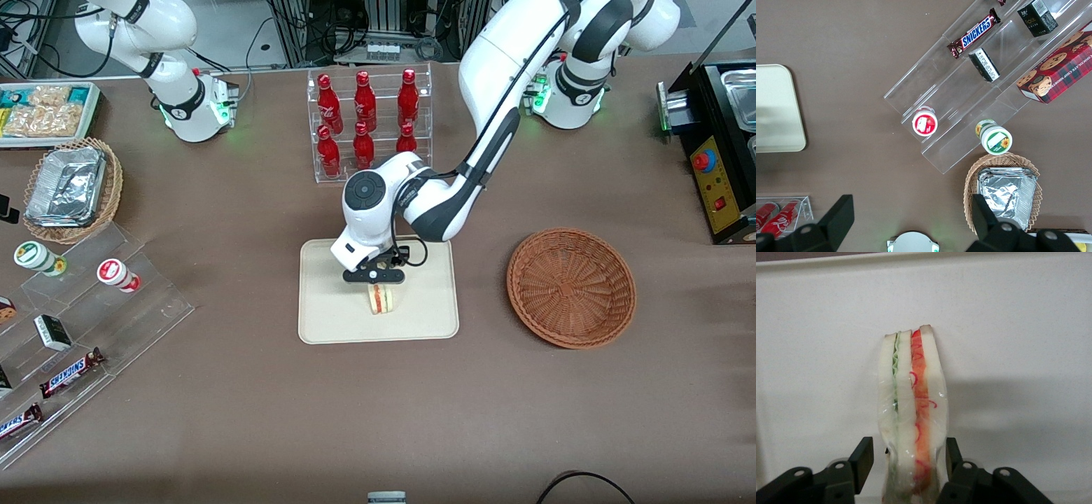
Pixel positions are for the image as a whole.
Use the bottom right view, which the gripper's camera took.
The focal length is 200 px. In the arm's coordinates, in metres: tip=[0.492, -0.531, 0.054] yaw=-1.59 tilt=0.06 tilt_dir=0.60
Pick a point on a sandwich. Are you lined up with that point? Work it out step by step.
Sandwich: at (912, 420)
Spot straight below the gripper: (910, 446)
Offset right in the image ≈ 0.004 m
Offset up in the image ≈ 0.030 m
Image right, in the arm's axes = (cos(yaw), sin(yaw)) = (cos(-1.59), sin(-1.59)) = (-0.019, -1.000)
Image up, in the arm's axes = (-sin(yaw), cos(yaw)) = (1.000, -0.019)
Move = offset right * image right + offset up * image up = 0.004 * (-0.019, -1.000) + 0.030 * (1.000, -0.019) = (0.030, -0.005) m
New position = tip + move = (0.492, -0.531) + (0.030, -0.005) = (0.522, -0.536) m
Length of the move = sqrt(0.030^2 + (-0.005)^2) = 0.030 m
Lined up (within 0.02 m)? 0.030 >= 0.02, so no
